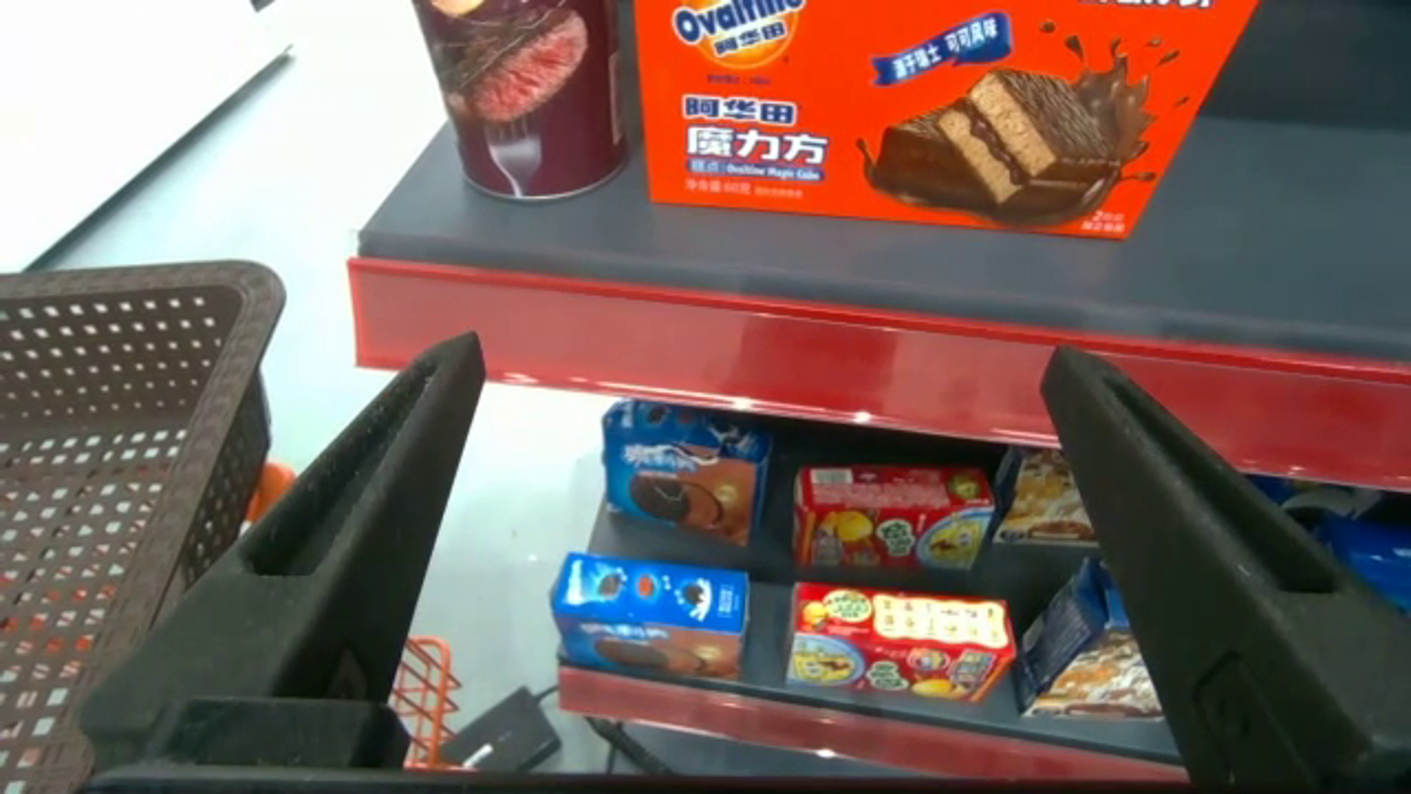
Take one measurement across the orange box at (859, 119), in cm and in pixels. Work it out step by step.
Physical size ≈ 16.8 cm
Edge pixels: (647, 119), (1191, 119)
Size in the image = 1191 − 647 = 544 px
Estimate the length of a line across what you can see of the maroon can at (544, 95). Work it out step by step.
Physical size ≈ 6.0 cm
Edge pixels: (446, 102), (615, 91)
Size in the image = √((615 − 446)² + (102 − 91)²) = 169 px
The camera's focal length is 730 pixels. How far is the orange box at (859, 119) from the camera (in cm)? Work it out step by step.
Depth = focal length × physical size / size in the image = 730 × 16.8 / 544 = 22.5 cm
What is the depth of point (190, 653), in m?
0.069
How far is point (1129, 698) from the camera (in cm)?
48.3
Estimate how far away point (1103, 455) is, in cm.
10.9
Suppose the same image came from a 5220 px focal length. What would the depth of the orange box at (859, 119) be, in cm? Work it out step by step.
Depth = focal length × physical size / size in the image = 5220 × 16.8 / 544 = 161.2 cm
